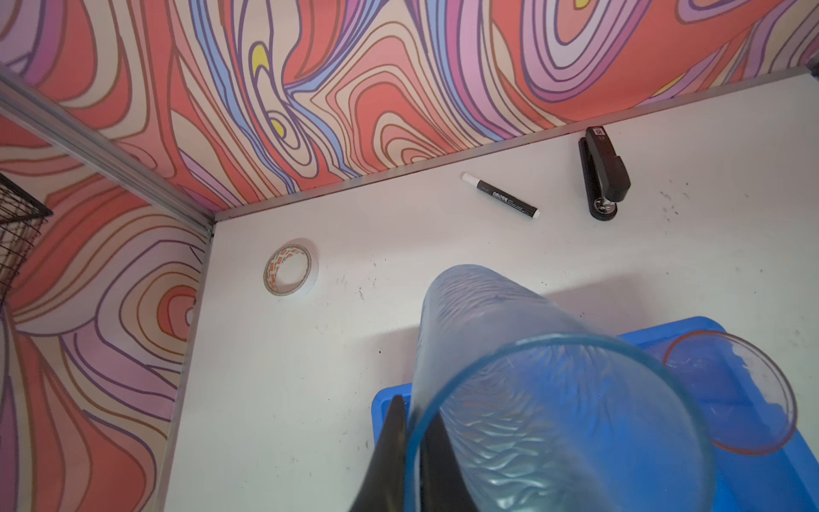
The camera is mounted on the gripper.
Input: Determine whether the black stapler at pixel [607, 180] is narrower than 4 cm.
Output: No.
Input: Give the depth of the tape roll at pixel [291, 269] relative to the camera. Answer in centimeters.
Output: 52.1 cm.
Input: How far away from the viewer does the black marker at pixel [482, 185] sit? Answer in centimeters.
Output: 49.7 cm.
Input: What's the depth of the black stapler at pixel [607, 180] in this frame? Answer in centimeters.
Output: 40.9 cm.
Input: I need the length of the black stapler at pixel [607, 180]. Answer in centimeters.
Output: 14.5 cm.
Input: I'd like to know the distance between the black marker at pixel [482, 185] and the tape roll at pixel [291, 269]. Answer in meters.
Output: 0.368 m.
